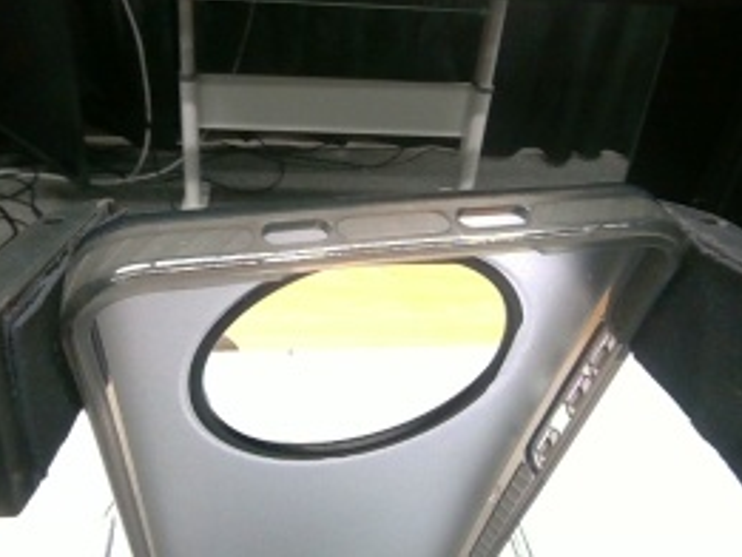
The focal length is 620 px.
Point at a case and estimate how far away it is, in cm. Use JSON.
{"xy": [481, 447], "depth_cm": 10.0}
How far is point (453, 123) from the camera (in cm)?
169.6
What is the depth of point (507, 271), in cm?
7.8
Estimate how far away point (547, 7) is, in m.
1.922
